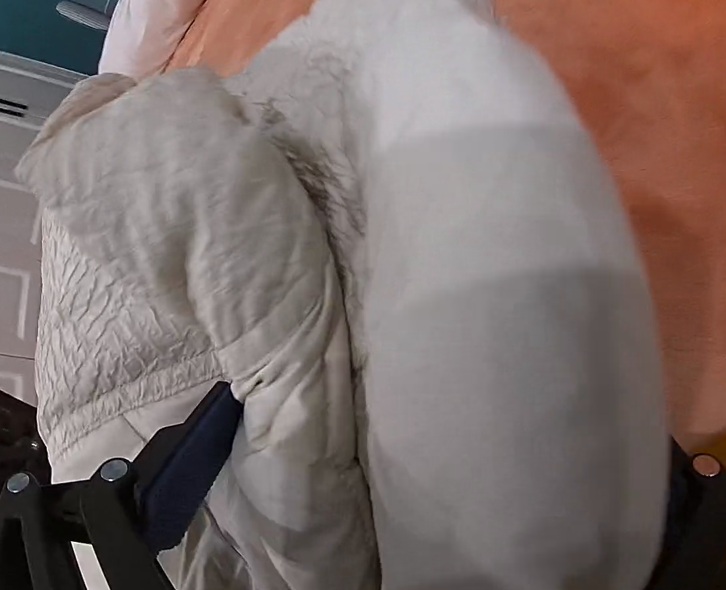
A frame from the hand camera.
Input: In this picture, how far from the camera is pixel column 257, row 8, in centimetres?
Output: Estimated at 40.0 cm.
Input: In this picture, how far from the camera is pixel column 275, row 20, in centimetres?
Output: Estimated at 34.0 cm.
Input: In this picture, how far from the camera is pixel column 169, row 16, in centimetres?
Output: Estimated at 74.8 cm.
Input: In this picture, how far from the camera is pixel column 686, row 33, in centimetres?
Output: Estimated at 8.4 cm.
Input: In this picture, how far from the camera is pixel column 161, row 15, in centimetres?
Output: Estimated at 74.0 cm.
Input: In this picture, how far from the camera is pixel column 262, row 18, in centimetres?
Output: Estimated at 37.5 cm.
